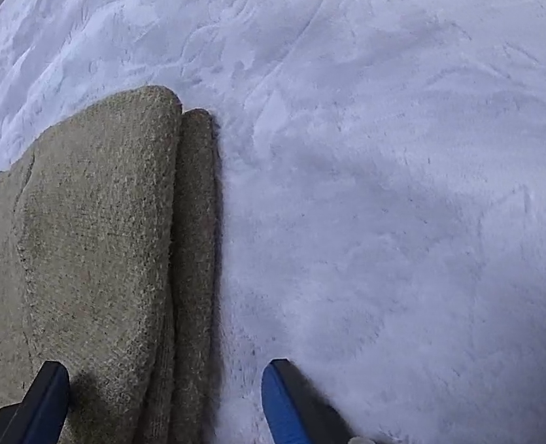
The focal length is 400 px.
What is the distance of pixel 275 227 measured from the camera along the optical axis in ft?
0.41

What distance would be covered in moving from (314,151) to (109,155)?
0.250ft

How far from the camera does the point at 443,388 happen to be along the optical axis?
7.8cm

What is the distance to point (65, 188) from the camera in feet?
0.49

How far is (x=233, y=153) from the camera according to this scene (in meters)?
0.14

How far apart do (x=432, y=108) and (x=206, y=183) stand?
0.265ft

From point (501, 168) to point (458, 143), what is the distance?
0.01 m

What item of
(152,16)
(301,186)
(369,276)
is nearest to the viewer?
(369,276)

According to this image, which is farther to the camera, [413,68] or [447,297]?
[413,68]

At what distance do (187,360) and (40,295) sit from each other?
0.07m

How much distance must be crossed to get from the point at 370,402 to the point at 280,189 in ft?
0.23

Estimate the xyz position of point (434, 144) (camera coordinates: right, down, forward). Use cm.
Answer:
(4.3, -2.0, 9.9)

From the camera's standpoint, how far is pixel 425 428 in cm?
7.7

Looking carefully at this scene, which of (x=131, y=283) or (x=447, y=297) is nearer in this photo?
(x=447, y=297)

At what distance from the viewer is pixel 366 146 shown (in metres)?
0.11

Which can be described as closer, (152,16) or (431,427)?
(431,427)

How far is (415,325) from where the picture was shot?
3.46 inches

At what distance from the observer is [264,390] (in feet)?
0.34

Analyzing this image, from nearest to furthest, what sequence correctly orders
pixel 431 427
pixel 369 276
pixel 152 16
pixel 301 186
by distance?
pixel 431 427, pixel 369 276, pixel 301 186, pixel 152 16

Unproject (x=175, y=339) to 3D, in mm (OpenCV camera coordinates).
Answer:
(-30, 36, 119)

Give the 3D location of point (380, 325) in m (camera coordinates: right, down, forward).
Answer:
(0.027, 0.024, 0.093)

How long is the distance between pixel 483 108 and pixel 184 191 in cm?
10.2

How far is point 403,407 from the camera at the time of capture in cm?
8.2
